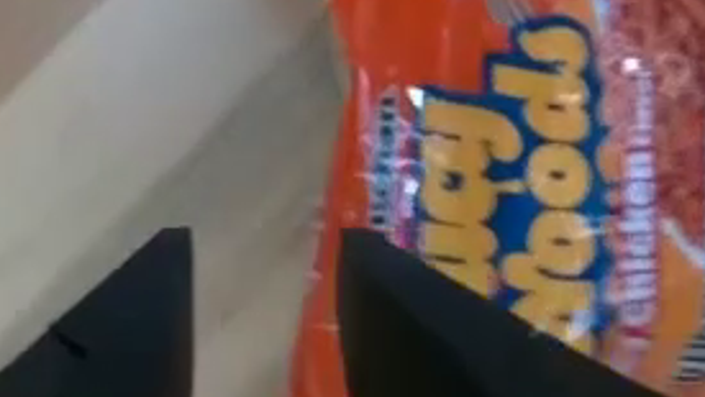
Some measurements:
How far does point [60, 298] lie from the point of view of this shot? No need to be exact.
8 inches.

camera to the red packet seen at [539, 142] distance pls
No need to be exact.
7 inches.

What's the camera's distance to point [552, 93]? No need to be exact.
7 inches.

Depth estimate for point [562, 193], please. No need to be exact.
7 inches.

